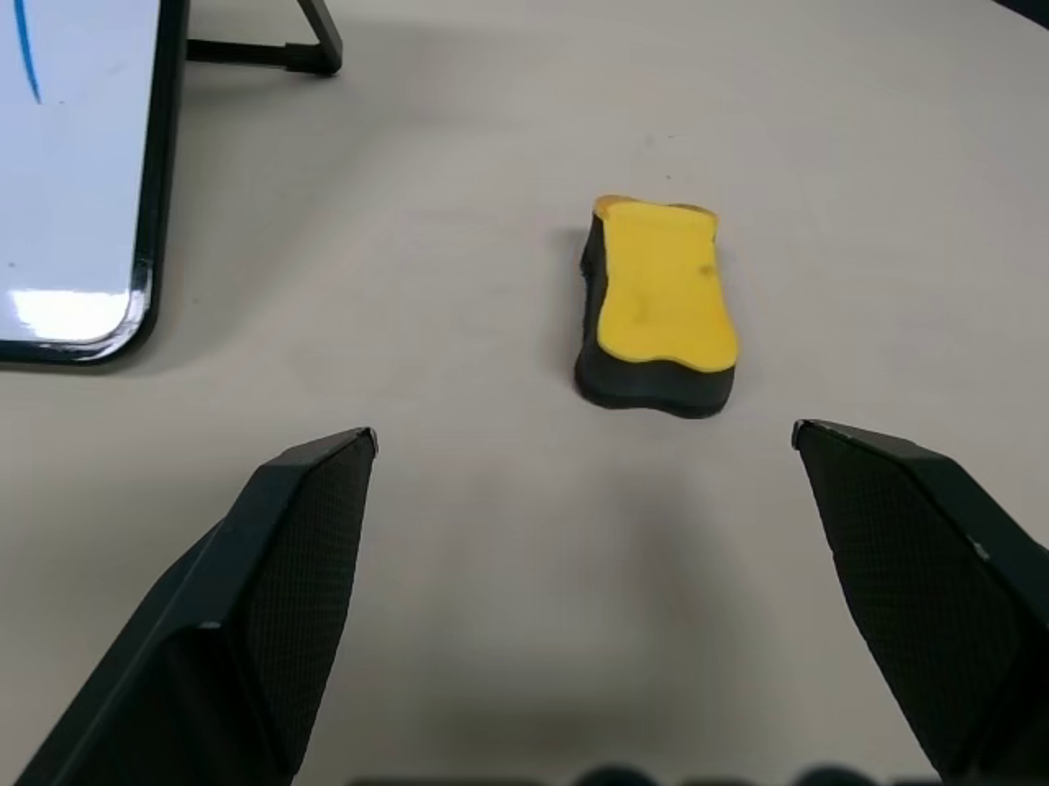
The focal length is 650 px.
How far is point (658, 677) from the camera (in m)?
0.122
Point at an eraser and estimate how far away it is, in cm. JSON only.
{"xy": [659, 307], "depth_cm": 16.8}
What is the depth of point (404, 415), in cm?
16.0
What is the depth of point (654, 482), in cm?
15.4
